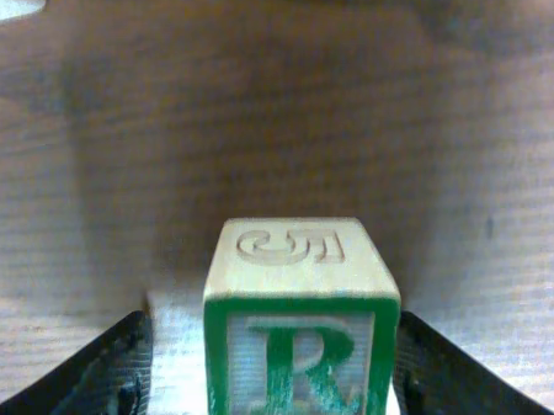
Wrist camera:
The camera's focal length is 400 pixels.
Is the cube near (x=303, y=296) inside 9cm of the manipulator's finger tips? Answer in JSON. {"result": true}
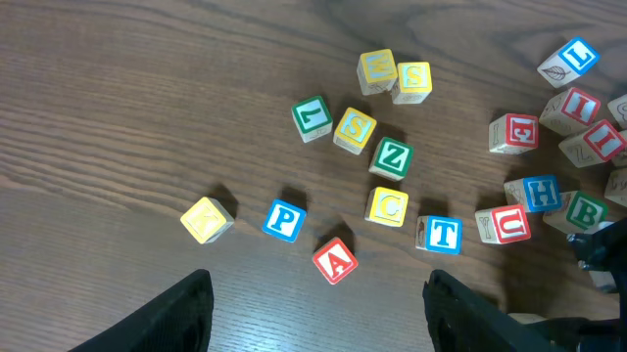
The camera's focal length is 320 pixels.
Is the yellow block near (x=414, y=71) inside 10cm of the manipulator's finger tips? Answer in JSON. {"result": false}
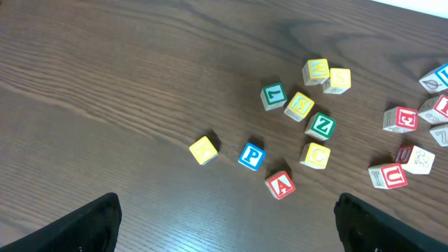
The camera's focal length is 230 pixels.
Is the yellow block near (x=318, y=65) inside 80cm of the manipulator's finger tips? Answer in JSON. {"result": true}
